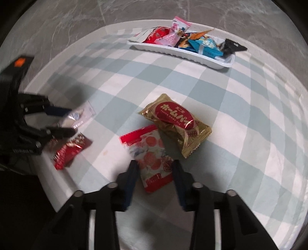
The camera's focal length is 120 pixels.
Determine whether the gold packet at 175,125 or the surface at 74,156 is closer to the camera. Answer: The gold packet at 175,125
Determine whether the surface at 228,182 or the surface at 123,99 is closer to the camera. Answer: The surface at 228,182
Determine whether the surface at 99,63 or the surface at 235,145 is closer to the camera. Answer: The surface at 235,145
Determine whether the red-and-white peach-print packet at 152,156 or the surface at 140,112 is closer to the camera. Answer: The red-and-white peach-print packet at 152,156
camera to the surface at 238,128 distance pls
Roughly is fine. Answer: 14 cm
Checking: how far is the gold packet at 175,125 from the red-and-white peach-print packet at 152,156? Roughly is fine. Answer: 4 cm
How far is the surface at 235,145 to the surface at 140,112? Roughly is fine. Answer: 13 cm
